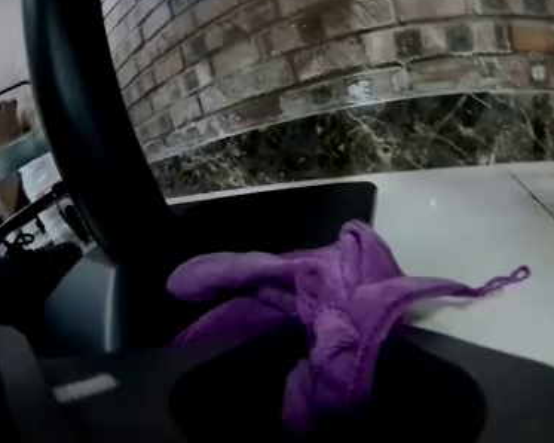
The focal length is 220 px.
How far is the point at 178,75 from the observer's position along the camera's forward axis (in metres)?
0.469

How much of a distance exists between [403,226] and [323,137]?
0.235 m

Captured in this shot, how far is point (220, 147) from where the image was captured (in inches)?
19.91

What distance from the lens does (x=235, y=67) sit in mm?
399

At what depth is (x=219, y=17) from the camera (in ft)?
1.156

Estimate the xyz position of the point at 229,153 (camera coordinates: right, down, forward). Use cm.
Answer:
(-11.1, -15.1, 50.1)

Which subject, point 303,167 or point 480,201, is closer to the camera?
point 480,201

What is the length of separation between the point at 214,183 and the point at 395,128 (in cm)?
44.1

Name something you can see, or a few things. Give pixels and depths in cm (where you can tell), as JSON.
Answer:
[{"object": "flat black base plate", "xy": [302, 207], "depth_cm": 22.9}, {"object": "white floor", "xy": [553, 228]}, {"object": "black upright table leg", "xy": [79, 79]}, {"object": "crumpled purple cloth", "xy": [333, 290]}]

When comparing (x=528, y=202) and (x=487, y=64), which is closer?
(x=528, y=202)

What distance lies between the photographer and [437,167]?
0.993ft

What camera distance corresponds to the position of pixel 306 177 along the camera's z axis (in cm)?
43.8

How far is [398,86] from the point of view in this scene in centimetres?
28.4

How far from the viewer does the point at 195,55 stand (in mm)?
423

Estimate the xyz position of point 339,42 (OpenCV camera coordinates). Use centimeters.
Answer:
(8.8, -29.3, 29.1)

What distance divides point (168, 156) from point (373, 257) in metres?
0.647

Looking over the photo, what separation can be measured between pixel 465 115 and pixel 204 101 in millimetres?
526

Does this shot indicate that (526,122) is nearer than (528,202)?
No
